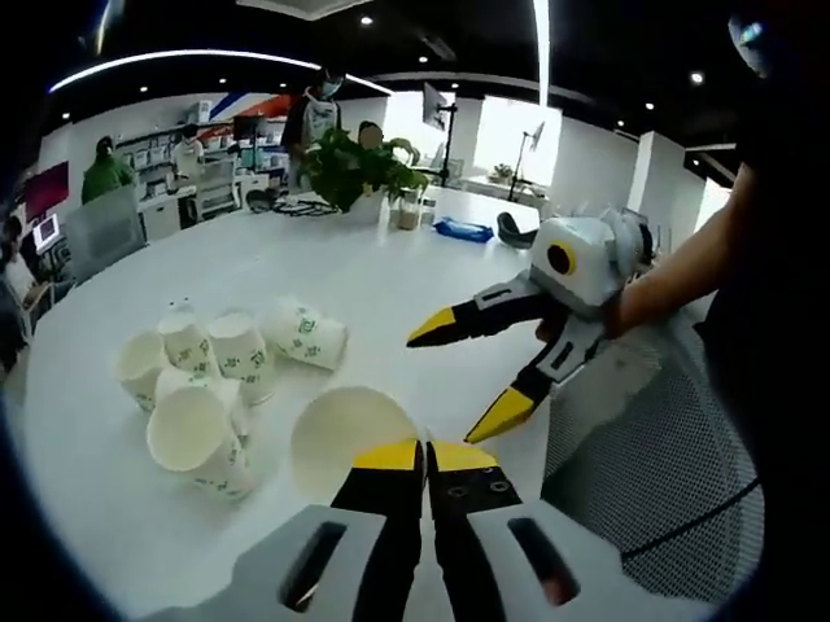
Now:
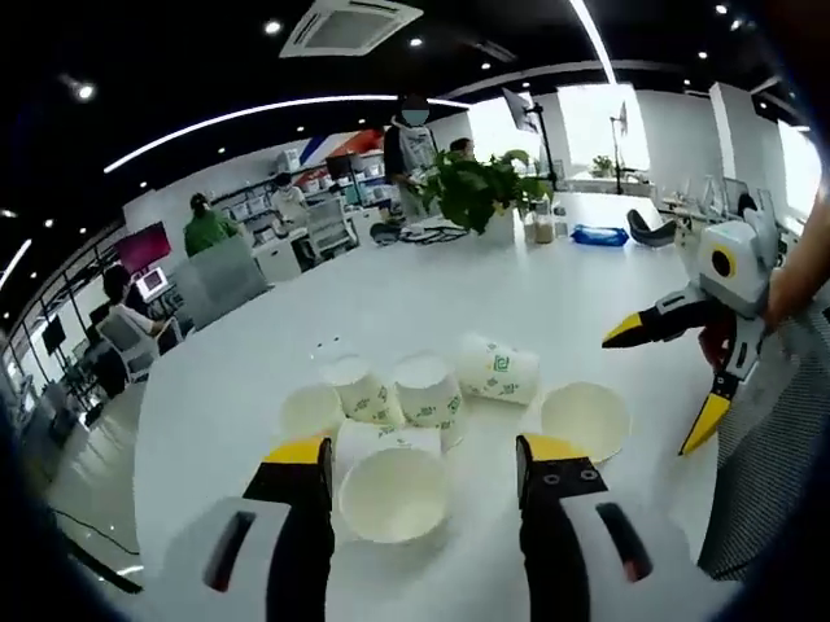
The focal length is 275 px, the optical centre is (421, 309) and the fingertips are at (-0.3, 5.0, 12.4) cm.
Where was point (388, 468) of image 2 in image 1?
[181, 405]
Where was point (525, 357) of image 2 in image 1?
[333, 324]
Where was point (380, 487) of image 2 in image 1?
[175, 422]
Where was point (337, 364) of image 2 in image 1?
[172, 317]
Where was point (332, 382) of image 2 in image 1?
[160, 331]
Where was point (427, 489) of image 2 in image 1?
[209, 425]
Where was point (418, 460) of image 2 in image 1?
[206, 400]
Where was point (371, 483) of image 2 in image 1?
[169, 418]
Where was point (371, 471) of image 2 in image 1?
[169, 406]
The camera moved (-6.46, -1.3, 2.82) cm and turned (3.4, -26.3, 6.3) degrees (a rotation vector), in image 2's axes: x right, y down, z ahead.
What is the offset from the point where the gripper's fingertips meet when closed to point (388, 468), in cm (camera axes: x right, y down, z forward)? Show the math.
Match in image 1: (181, 405)
Lens distortion: too large to triangulate
Depth by eye: about 16.5 cm
Right of the camera: about -2.3 cm
Down from the camera: about 10.9 cm
Offset = (right, down, depth) - fingertips = (-2.3, 10.9, 16.5) - (-0.3, 5.0, 12.4) = (-2.0, 5.9, 4.1) cm
Between the fingers? no
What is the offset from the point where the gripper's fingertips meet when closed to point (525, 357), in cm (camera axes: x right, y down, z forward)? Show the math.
Match in image 1: (333, 324)
Lens distortion: too large to triangulate
Depth by eye: about 26.8 cm
Right of the camera: about 10.8 cm
Down from the camera: about 4.9 cm
Offset = (right, down, depth) - fingertips = (10.8, 4.9, 26.8) - (-0.3, 5.0, 12.4) = (11.1, -0.1, 14.4) cm
Between the fingers? no
